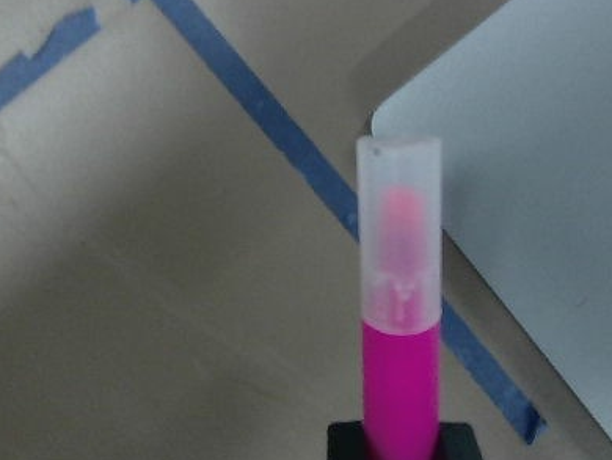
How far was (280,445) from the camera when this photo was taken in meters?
0.251

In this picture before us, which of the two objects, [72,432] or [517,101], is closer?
[517,101]

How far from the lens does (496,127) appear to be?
0.229 metres

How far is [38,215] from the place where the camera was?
0.238m

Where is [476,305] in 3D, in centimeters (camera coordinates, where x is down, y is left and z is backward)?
(2.6, -5.8, -24.6)

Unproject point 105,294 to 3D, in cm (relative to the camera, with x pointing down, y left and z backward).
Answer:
(2.1, 6.5, -24.2)

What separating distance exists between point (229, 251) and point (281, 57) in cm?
6.5

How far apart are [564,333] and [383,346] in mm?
122

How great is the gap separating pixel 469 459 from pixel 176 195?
5.36 inches

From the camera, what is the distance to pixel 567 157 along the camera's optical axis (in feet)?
0.755

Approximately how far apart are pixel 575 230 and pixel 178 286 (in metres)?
0.131

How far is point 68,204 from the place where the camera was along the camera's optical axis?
238 millimetres

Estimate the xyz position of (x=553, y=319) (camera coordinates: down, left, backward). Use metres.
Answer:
(0.030, -0.081, -0.237)

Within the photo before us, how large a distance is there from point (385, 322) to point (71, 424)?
152 millimetres

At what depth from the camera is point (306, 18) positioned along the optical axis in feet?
0.758

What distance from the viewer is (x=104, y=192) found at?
0.779 ft

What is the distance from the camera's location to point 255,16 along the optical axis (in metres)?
0.231

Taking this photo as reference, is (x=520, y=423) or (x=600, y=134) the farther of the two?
(x=520, y=423)

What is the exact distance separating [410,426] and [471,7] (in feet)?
0.482

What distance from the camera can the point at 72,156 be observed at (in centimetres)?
23.6
